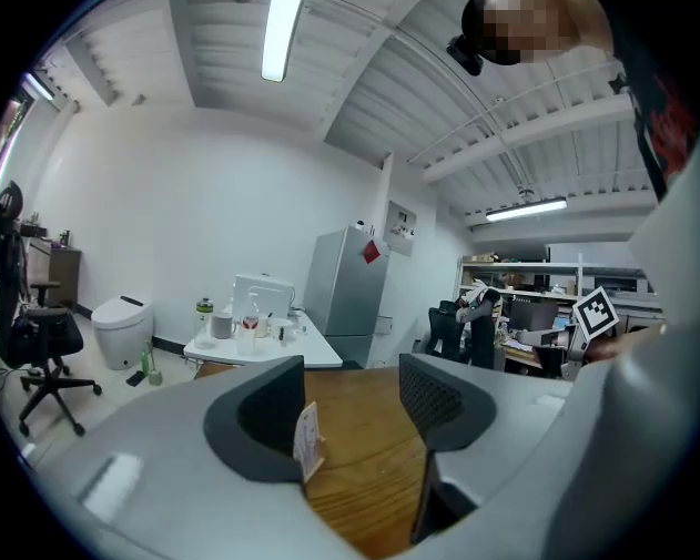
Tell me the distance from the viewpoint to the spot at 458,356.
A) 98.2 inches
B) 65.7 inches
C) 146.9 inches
B
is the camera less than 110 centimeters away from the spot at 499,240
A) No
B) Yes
A
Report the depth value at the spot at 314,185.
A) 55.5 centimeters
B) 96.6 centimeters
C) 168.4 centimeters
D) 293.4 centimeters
C
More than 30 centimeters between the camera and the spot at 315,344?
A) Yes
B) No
A
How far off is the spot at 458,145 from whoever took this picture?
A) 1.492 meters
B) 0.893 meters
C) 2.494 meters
A
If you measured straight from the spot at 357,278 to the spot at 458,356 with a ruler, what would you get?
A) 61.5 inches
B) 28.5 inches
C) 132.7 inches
A
